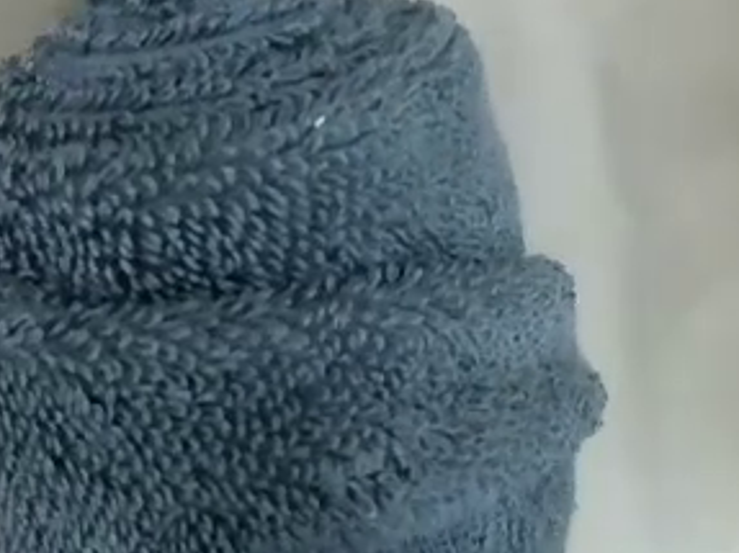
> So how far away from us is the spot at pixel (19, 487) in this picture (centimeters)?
8.5 centimeters
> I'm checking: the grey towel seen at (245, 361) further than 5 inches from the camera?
no
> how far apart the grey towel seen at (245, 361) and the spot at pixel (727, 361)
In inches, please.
6.3 inches
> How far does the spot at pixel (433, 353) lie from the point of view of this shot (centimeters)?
8.7 centimeters
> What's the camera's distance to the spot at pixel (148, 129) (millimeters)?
84 millimeters
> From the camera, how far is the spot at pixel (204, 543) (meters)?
0.085 meters
